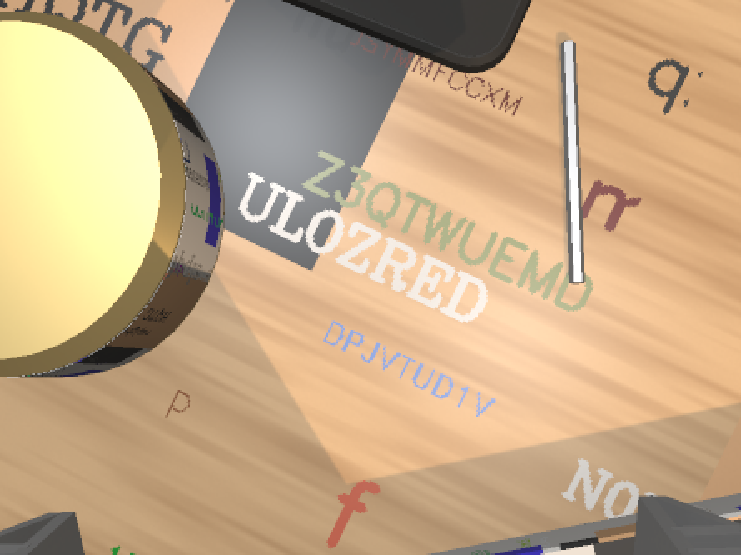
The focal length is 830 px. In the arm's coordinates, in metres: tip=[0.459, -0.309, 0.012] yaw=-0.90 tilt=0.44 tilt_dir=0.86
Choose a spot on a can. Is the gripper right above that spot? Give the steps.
Can: at (29, 200)
Where the gripper would land: (424, 460)
Error right in the image ~ -0.084 m
Error up in the image ~ 0.063 m
Image right, in the arm's axes = (cos(yaw), sin(yaw)) = (cos(-0.90), sin(-0.90)) = (0.622, -0.783)
Image up, in the arm's axes = (-sin(yaw), cos(yaw)) = (0.783, 0.622)
Move = error right * image right + error up * image up = -0.084 * (0.622, -0.783) + 0.063 * (0.783, 0.622) = (-0.003, 0.105) m
New position = tip + move = (0.459, -0.309) + (-0.003, 0.105) = (0.456, -0.204) m
Length of the move = sqrt((-0.003)**2 + 0.105**2) = 0.105 m
Lined up (within 0.02 m)? 0.105 >= 0.02, so no
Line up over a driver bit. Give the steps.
Driver bit: at (571, 162)
Where the gripper would land: (424, 460)
Error right in the image ~ 0.039 m
Error up in the image ~ 0.072 m
Image right, in the arm's axes = (cos(yaw), sin(yaw)) = (cos(-0.90), sin(-0.90)) = (0.622, -0.783)
Image up, in the arm's axes = (-sin(yaw), cos(yaw)) = (0.783, 0.622)
Move = error right * image right + error up * image up = 0.039 * (0.622, -0.783) + 0.072 * (0.783, 0.622) = (0.081, 0.014) m
New position = tip + move = (0.459, -0.309) + (0.081, 0.014) = (0.540, -0.295) m
Length of the move = sqrt(0.081**2 + 0.014**2) = 0.082 m
Already lined up (within 0.02 m)? 0.082 >= 0.02, so no
